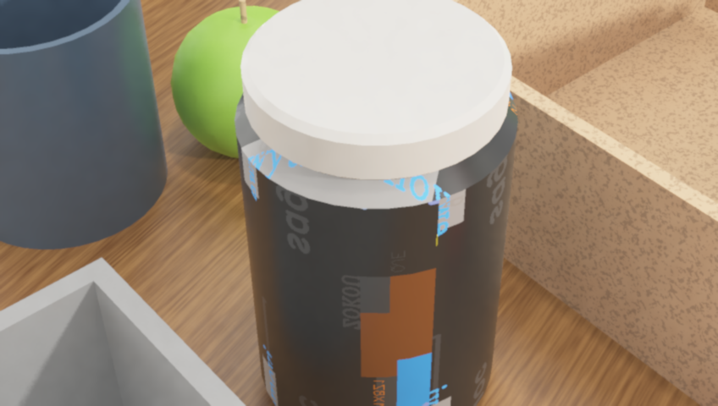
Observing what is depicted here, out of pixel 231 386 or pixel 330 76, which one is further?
pixel 231 386

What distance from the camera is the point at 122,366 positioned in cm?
33.5

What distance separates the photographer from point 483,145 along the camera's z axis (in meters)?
0.294

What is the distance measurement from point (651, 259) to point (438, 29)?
0.109m

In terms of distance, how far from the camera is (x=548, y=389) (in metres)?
0.380

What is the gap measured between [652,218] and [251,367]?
14.3 cm

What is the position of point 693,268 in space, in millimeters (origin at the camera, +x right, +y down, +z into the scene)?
(103, 20, 348)

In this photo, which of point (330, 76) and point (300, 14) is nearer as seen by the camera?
point (330, 76)

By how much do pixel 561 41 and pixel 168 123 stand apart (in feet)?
0.564

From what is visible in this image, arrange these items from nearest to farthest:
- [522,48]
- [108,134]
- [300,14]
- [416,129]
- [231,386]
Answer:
[416,129] → [300,14] → [231,386] → [108,134] → [522,48]

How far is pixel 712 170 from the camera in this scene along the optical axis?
1.504ft

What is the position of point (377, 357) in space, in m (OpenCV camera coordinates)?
(0.005, 0.044, 0.326)

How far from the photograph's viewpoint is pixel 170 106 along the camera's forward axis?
0.498 metres

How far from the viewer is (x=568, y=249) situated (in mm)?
393

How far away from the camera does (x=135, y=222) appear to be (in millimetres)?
443

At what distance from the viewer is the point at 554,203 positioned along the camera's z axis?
38.8 cm

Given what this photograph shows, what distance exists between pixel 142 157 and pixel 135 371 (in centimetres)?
12.5
